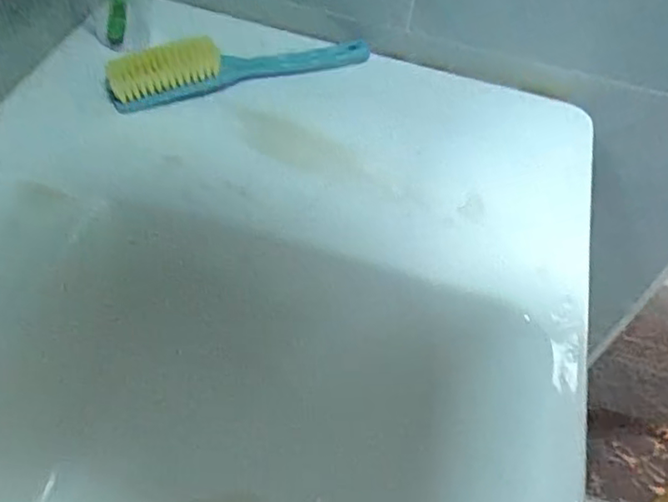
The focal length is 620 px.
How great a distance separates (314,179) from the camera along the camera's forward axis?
1.555ft

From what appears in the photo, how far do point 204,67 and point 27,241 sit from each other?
0.193 metres

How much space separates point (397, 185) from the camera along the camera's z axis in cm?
48.6

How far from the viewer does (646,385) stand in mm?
1314

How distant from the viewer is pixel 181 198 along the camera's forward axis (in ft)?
1.490

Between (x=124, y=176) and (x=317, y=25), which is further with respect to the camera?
(x=317, y=25)

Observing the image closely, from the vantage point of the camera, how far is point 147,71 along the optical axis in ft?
1.622

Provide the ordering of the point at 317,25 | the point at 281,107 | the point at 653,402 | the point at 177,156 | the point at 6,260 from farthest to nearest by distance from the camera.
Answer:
the point at 653,402
the point at 317,25
the point at 281,107
the point at 177,156
the point at 6,260

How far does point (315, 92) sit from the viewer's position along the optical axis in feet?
1.781

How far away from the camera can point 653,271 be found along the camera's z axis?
0.712 m

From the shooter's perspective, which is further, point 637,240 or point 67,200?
point 637,240

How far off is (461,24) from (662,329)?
3.689 ft

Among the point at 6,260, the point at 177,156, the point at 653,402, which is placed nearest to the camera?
the point at 6,260

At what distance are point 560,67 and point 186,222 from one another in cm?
35.6

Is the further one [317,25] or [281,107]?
[317,25]

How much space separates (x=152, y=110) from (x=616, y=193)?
0.475 m

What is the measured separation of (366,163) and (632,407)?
1.070 metres

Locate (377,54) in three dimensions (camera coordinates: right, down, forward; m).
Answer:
(0.040, -0.178, 0.563)

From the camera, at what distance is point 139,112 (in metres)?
0.497

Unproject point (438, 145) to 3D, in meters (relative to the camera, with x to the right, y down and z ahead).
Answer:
(0.088, -0.088, 0.520)

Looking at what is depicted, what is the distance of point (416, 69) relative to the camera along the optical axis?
1.866 feet

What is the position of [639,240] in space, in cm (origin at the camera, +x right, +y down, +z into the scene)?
(33.6, -1.1, 68.4)
